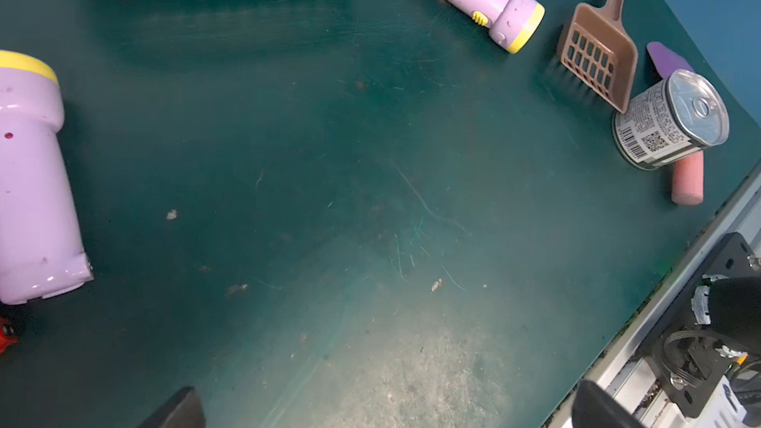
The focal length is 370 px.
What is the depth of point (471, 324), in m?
0.276
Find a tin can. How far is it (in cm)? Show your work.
Location: (673, 121)
Endpoints: (654, 84), (683, 158)
Apparent size = sqrt((683 - 654)^2 + (158 - 84)^2) = 79 px
Physical size ≈ 6.9 cm
Depth = focal length * physical size / apparent size = 370 * 6.9 / 79 = 32.3 cm
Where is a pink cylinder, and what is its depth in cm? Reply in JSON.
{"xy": [687, 180], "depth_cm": 36.8}
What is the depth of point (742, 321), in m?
0.293
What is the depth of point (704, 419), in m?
0.318
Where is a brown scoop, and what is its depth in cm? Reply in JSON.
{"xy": [599, 58], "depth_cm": 38.7}
